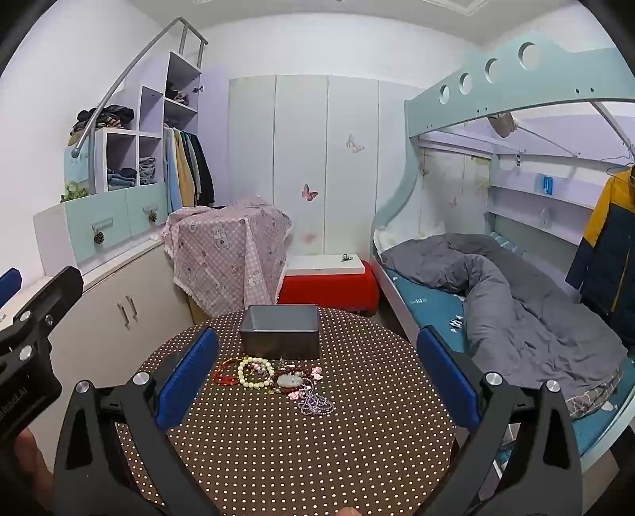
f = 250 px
the grey rectangular box breadth: 0.142 m
the grey duvet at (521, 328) vs the grey rectangular box farther: the grey duvet
straight-line distance the grey duvet at (521, 328) to the grey rectangular box at (274, 332): 0.947 m
